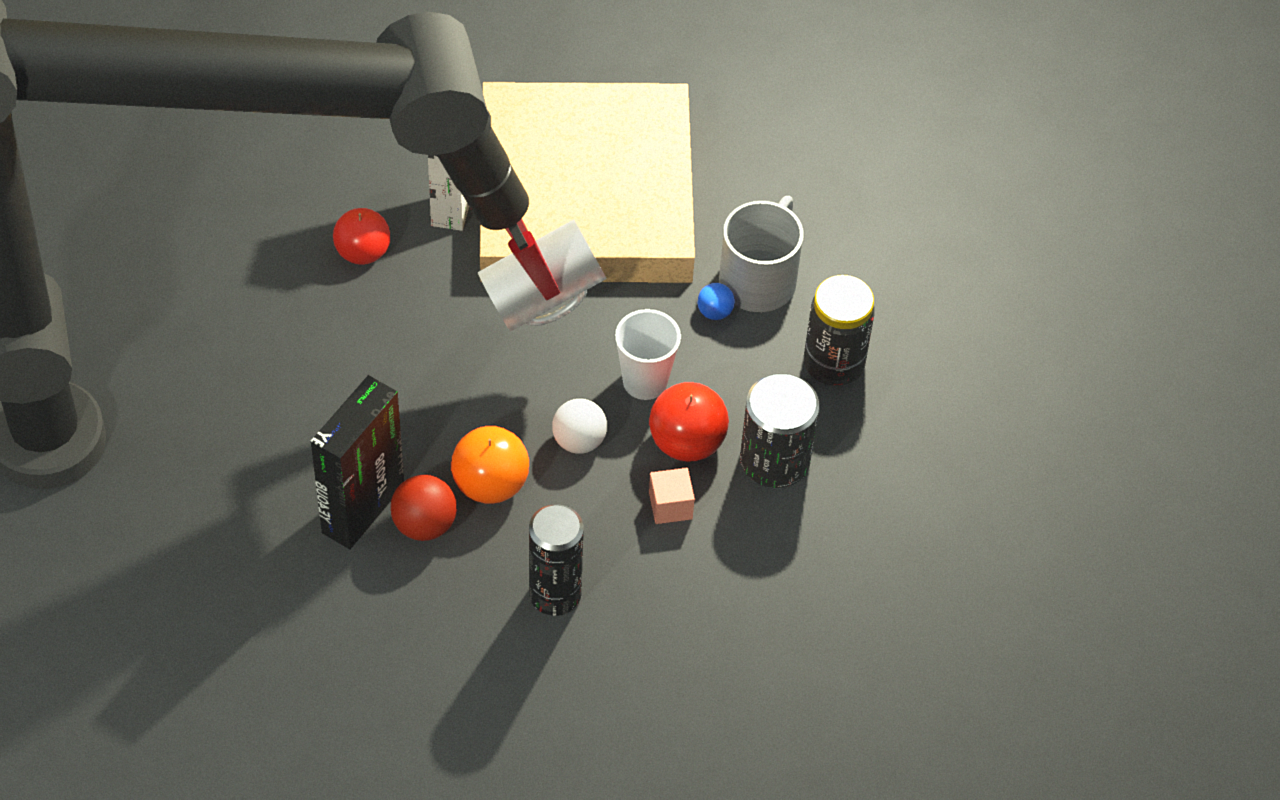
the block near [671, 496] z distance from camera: 2.73 m
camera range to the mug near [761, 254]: 2.95 m
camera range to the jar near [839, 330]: 2.78 m
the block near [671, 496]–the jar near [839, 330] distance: 0.25 m
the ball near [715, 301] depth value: 2.88 m
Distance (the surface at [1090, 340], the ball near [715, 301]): 0.41 m
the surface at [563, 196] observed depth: 2.94 m
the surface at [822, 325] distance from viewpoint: 2.78 m
